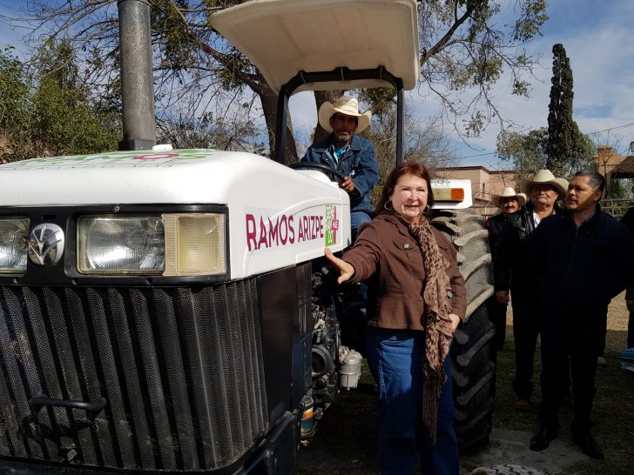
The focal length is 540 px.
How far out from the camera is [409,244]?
2270 mm

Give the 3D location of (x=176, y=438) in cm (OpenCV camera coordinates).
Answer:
(-38, 54, 146)

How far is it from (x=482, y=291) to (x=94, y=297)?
6.96 ft

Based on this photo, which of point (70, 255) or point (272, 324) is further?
point (272, 324)

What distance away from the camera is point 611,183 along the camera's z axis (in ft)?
88.3

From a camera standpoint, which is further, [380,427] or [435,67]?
[435,67]

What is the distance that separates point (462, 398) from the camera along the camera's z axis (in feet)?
8.64

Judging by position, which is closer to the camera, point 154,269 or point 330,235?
point 154,269

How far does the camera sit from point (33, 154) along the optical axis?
7988 millimetres

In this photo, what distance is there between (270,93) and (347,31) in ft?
21.2

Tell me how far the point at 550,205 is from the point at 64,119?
6.98 meters

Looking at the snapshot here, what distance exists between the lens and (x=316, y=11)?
2587mm

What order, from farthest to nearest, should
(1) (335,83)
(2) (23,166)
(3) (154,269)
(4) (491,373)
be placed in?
(1) (335,83) > (4) (491,373) > (2) (23,166) > (3) (154,269)

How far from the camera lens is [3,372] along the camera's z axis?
5.01 feet

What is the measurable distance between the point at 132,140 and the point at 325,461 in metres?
2.05

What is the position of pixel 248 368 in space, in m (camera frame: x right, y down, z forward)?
(-0.19, 0.37, 1.53)

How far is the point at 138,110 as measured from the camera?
3.66 metres

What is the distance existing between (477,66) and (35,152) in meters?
8.08

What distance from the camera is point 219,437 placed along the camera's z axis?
1.46 m

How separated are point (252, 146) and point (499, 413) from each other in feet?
27.0

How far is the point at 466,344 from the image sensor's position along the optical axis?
2681 mm

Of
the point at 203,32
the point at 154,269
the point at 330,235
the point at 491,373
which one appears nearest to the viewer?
the point at 154,269

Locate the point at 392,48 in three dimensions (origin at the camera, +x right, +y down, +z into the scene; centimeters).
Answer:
(41, -102, 292)
